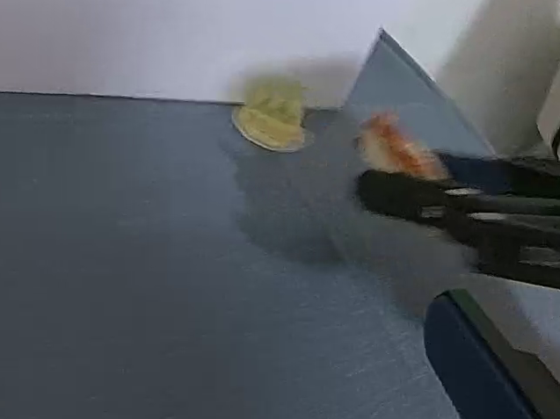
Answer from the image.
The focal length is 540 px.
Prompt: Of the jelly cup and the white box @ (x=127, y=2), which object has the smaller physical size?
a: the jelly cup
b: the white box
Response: a: the jelly cup

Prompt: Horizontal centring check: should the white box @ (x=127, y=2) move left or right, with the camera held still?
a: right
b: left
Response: a: right

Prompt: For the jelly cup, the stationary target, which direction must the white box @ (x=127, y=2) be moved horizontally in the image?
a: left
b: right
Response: b: right

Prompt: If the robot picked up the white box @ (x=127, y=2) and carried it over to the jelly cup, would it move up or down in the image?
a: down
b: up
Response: a: down

